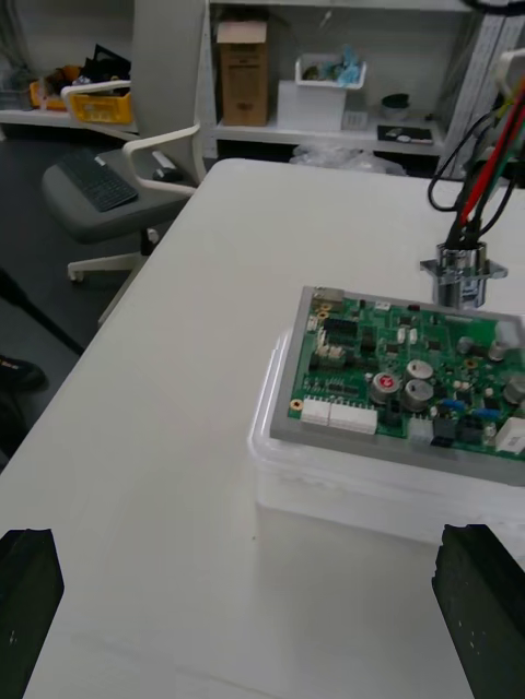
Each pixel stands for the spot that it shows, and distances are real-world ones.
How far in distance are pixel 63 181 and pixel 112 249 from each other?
1.912 ft

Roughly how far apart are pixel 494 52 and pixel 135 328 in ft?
7.729

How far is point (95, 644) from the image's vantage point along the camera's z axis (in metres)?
0.327

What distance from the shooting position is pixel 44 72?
2751mm

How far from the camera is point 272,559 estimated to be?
14.61 inches

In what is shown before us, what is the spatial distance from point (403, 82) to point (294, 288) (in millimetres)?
2483

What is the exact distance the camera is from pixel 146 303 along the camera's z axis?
0.611 metres

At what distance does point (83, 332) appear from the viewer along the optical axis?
1.578 m

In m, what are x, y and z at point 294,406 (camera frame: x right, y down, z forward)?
(0.026, 0.043, 0.310)

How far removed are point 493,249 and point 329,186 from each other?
342mm

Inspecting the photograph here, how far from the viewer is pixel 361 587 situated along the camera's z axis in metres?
0.355

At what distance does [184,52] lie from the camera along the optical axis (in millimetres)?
1125

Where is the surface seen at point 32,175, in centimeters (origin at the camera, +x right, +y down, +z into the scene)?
(-132.9, -101.6, 249.6)

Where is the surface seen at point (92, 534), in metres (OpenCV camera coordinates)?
(-0.150, 0.169, 0.385)

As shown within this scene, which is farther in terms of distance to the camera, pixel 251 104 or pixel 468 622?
pixel 251 104

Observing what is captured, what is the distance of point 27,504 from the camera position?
0.403 m

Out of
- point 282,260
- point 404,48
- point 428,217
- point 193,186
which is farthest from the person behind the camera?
point 404,48

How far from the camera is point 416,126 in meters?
2.485

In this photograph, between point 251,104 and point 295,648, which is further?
point 251,104

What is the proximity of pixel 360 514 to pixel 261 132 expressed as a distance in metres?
2.505

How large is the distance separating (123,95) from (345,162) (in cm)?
128.6

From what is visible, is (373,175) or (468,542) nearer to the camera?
(468,542)

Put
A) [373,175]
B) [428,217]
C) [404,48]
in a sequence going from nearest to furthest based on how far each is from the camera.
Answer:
[428,217] → [373,175] → [404,48]
